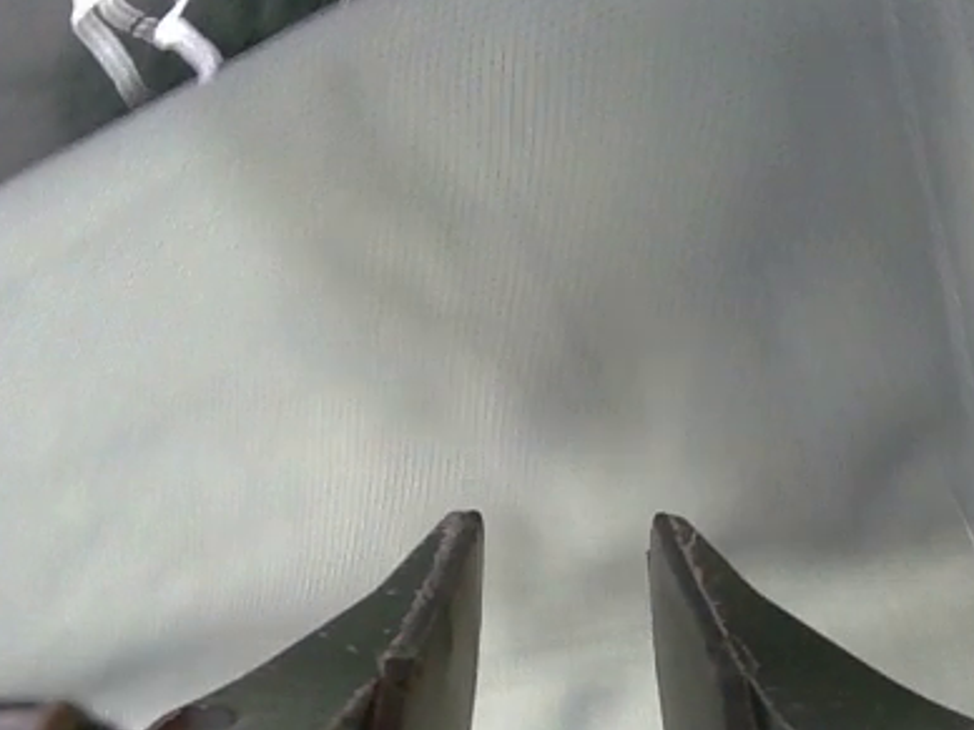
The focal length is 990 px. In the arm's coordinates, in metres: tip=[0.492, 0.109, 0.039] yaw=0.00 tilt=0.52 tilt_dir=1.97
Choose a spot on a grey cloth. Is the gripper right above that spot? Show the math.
Grey cloth: pixel (691, 204)
Where the gripper would land: (595, 466)
Error right in the picture ~ 0.015 m
Error up in the picture ~ 0.047 m
Picture right, in the arm's axes = (cos(yaw), sin(yaw)) = (cos(0.00), sin(0.00)) = (1.000, 0.000)
Picture up, in the arm's axes = (-sin(yaw), cos(yaw)) = (0.000, 1.000)
Move = error right * picture right + error up * picture up = 0.015 * (1.000, 0.000) + 0.047 * (0.000, 1.000) = (0.015, 0.047) m
New position = tip + move = (0.492, 0.109) + (0.015, 0.047) = (0.507, 0.156) m
Distance to move = sqrt(0.015**2 + 0.047**2) = 0.049 m
Lined up (within 0.02 m)? 0.049 >= 0.02, so no
